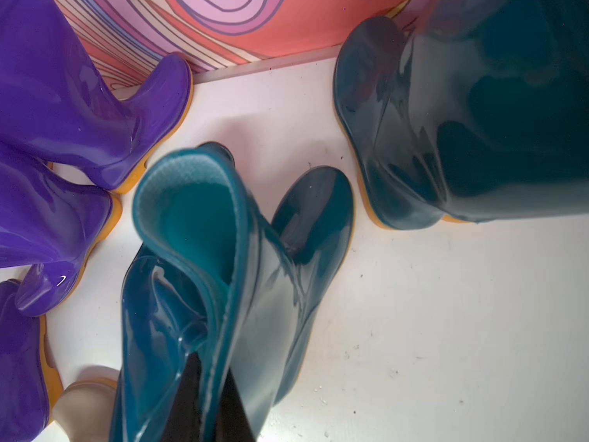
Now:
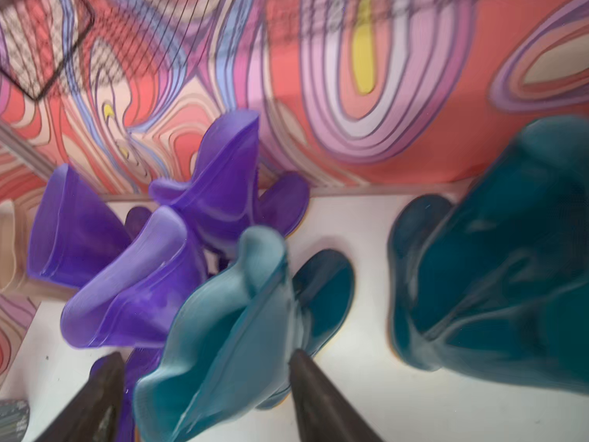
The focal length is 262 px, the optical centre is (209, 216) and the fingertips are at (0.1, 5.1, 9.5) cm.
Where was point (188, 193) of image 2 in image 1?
out of view
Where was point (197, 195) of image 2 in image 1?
out of view
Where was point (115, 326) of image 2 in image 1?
out of view
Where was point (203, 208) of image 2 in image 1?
out of view
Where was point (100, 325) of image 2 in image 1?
out of view
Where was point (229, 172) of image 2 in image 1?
[6, 46]
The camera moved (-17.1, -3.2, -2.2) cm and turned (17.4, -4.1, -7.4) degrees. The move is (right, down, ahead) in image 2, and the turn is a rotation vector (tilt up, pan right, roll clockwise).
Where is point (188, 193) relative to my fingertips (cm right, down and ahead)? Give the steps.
In image 1: out of view, so can't triangulate
Depth by eye: about 27.0 cm
Right of the camera: about -2.2 cm
Down from the camera: about -2.2 cm
From the fingertips = (right, down, depth) - fingertips = (-2.2, -2.2, 27.0) - (0.1, 5.1, 9.5) = (-2.3, -7.3, 17.5) cm
Would the fingertips close on that exact spot? no
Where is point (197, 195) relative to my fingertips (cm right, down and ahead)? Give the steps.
In image 1: out of view, so can't triangulate
Depth by eye: about 27.5 cm
Right of the camera: about -1.3 cm
Down from the camera: about -2.0 cm
From the fingertips = (right, down, depth) - fingertips = (-1.3, -2.0, 27.5) - (0.1, 5.1, 9.5) = (-1.4, -7.1, 18.0) cm
Would the fingertips close on that exact spot? no
